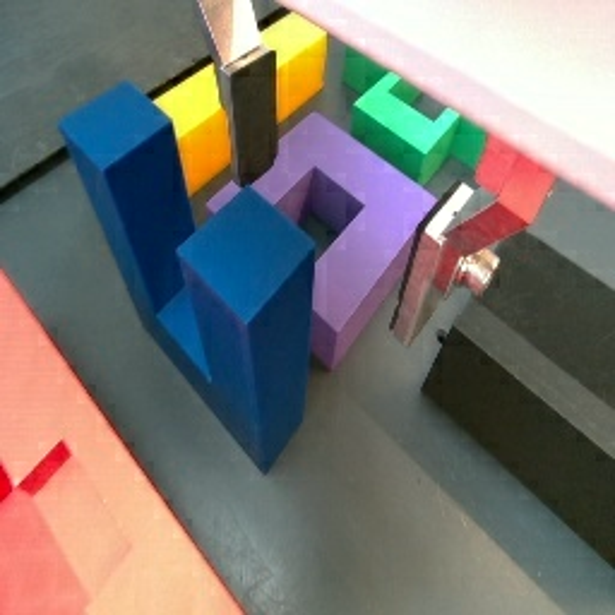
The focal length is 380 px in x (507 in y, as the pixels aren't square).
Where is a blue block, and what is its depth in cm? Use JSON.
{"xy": [248, 272], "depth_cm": 10.9}
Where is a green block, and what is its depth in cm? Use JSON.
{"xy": [385, 121], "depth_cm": 26.2}
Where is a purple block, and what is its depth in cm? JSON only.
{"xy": [318, 169], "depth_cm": 23.8}
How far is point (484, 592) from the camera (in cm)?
16.4
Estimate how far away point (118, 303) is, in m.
0.223
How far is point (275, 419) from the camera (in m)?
0.156
